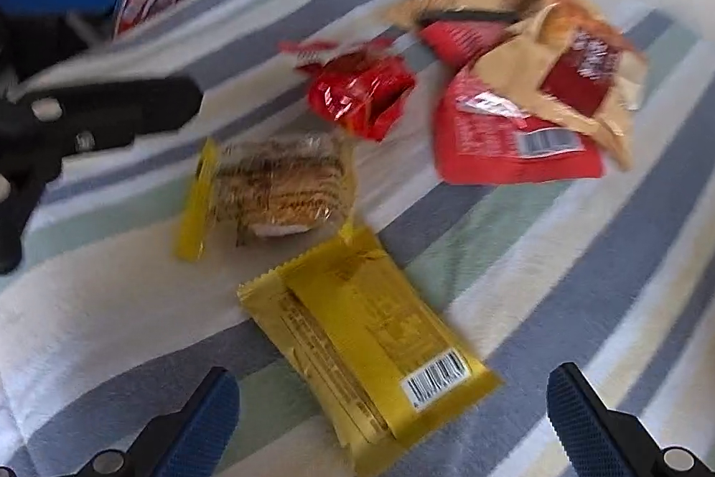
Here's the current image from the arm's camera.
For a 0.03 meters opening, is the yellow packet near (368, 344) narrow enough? No
